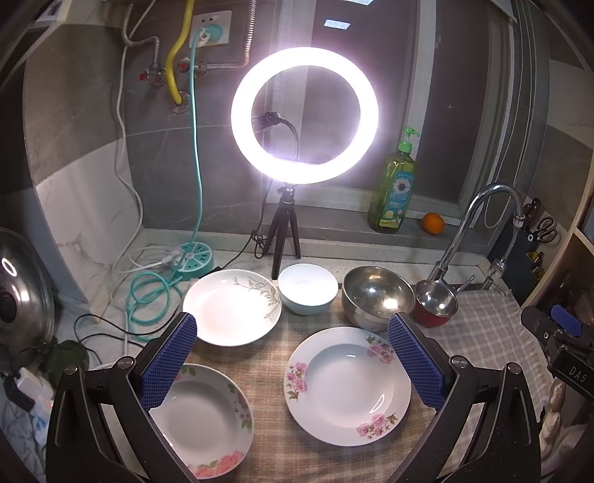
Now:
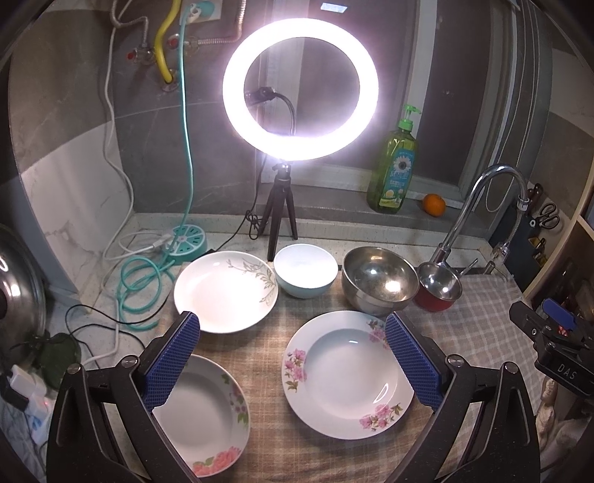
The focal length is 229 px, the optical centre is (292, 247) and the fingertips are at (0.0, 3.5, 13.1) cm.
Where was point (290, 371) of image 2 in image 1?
[292, 382]
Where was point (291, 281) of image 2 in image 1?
[294, 298]
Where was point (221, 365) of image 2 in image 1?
[227, 375]
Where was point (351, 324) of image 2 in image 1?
[350, 339]
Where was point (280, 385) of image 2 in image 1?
[282, 395]
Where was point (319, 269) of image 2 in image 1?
[320, 287]
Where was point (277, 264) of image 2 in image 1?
[280, 282]
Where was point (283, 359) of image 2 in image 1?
[286, 371]
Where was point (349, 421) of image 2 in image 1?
[347, 429]
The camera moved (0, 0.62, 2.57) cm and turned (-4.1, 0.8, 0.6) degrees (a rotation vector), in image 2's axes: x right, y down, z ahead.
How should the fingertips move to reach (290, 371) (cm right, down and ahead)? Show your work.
Match in image 1: (292, 382)
Lens distortion: too large to triangulate
Depth ≈ 27.5 cm
Right of the camera ≈ -0.3 cm
Down from the camera ≈ 16.7 cm
Offset = (right, down, depth) − fingertips = (-0.3, 16.7, 27.5) − (0.0, 3.5, 13.1) = (-0.3, 13.2, 14.4) cm
Would closing now pinch that exact spot? no
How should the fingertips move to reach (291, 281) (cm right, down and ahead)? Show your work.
Match in image 1: (294, 298)
Lens distortion: small
Corrected for the turn = (294, 298) rotated by (4.1, -0.8, -0.6) degrees = (291, 281)
Disparity in x = 291 − 291 = 0 px, too small to triangulate
Depth ≈ 35.5 cm
Right of the camera = (x − centre x) × depth ÷ focal length = (291 − 292) × 35.5 ÷ 229 = -0.2 cm
Down from the camera = (y − centre y) × depth ÷ focal length = (281 − 247) × 35.5 ÷ 229 = 5.3 cm
Offset = (right, down, depth) − fingertips = (-0.2, 5.3, 35.5) − (0.0, 3.5, 13.1) = (-0.2, 1.8, 22.4) cm
Would closing now pinch that exact spot? no
